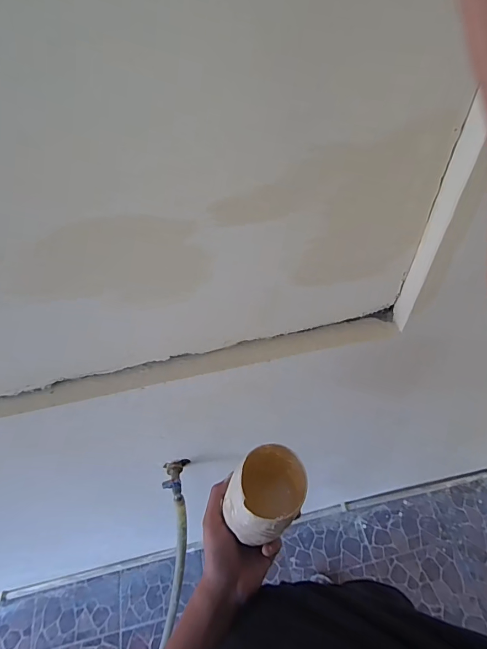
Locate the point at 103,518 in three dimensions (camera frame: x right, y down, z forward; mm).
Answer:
(-565, 781, 1589)

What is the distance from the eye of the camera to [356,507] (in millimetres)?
1466

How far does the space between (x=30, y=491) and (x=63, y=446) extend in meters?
0.22

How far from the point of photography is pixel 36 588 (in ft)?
4.71

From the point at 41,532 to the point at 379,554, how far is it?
1.34m

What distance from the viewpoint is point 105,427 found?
64.88 inches

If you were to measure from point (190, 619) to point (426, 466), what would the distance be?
1264 millimetres

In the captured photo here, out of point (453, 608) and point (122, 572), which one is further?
point (122, 572)

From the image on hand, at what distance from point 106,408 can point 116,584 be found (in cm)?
63.7

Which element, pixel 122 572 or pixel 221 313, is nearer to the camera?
pixel 221 313

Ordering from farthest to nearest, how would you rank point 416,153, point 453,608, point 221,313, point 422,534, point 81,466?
point 81,466, point 422,534, point 453,608, point 221,313, point 416,153

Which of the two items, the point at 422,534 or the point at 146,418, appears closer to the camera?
the point at 422,534

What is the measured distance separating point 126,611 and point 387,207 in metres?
1.56

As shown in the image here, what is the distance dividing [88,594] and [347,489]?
3.297 feet

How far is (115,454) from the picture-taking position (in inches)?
64.81

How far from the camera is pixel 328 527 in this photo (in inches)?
56.93

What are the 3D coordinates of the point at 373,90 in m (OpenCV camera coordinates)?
(0.128, -0.231, 0.369)

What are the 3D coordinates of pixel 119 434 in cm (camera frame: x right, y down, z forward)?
(-52.3, 46.1, 164.8)

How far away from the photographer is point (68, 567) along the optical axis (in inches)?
60.48

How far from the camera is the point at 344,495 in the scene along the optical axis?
1.48 m

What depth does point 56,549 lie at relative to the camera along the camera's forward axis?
156.1 centimetres

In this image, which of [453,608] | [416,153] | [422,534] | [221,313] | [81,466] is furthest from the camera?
[81,466]

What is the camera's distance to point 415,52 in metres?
0.34
